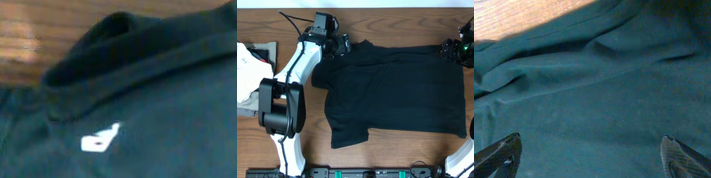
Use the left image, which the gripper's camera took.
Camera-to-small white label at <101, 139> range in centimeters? ~16 cm
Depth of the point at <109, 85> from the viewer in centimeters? ~15 cm
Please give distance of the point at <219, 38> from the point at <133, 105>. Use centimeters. ~5 cm
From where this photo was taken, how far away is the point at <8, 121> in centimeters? ~16 cm
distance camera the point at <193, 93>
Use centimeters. ~16 cm
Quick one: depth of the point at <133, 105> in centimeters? ~16 cm
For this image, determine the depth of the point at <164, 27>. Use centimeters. ~16 cm
